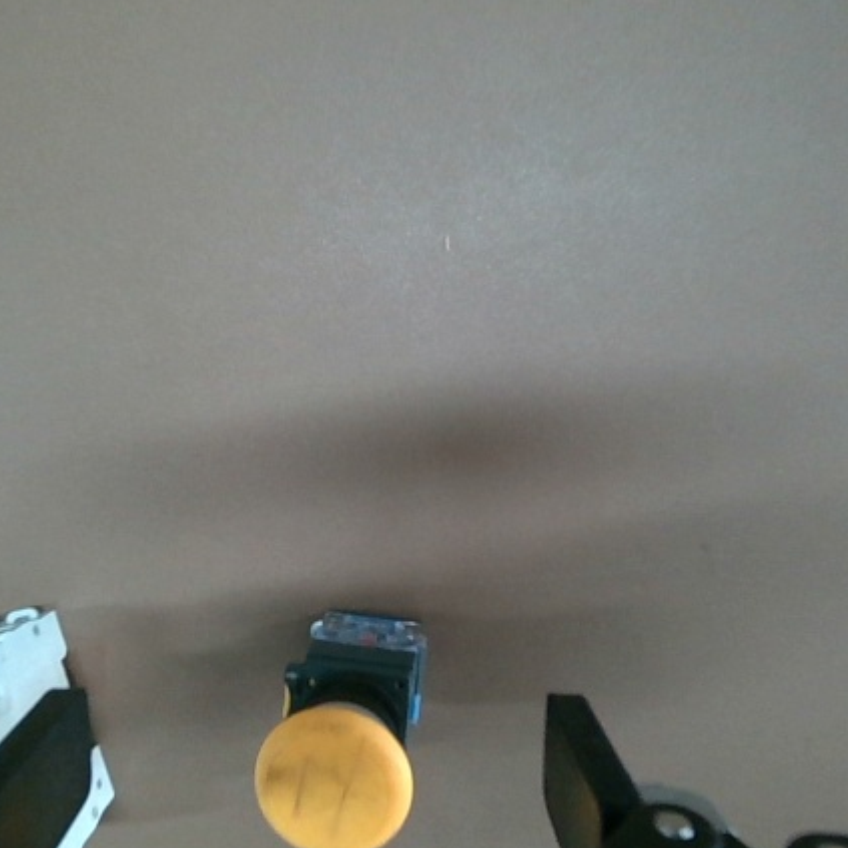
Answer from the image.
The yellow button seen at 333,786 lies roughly 3.5 cm from the fingertips.
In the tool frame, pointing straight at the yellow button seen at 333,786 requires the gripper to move down.
